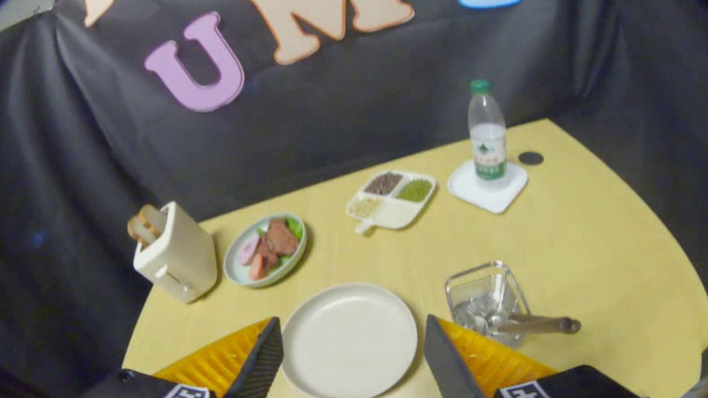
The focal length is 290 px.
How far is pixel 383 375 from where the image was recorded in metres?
0.30

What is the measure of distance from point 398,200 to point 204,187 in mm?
629

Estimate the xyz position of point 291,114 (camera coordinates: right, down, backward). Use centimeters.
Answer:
(-15.5, -24.1, -69.6)

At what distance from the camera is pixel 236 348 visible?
10.5 centimetres

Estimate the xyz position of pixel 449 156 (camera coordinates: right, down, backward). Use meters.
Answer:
(0.217, -0.113, -0.641)

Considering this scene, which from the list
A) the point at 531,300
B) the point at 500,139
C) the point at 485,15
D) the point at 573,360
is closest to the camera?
the point at 573,360

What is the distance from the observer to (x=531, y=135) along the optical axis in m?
0.60

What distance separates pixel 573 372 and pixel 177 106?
0.90 m

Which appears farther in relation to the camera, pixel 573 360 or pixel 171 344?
pixel 171 344

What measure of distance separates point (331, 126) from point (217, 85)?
322 mm

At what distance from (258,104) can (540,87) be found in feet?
2.33

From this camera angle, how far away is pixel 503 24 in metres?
0.50

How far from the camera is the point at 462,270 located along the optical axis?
0.40m

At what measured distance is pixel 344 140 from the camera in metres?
0.74

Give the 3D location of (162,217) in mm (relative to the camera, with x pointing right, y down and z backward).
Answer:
(-418, 40, -548)

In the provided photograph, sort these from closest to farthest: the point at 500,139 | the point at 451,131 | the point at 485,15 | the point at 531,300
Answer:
the point at 531,300 < the point at 500,139 < the point at 485,15 < the point at 451,131

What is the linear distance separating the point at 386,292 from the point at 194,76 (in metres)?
0.72

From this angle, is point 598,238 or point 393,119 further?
point 393,119

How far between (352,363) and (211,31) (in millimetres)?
811

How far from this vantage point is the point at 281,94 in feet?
2.16

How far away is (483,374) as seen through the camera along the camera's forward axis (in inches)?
3.29

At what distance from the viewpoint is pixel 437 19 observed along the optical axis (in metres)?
0.51

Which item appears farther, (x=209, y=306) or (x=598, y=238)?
(x=209, y=306)
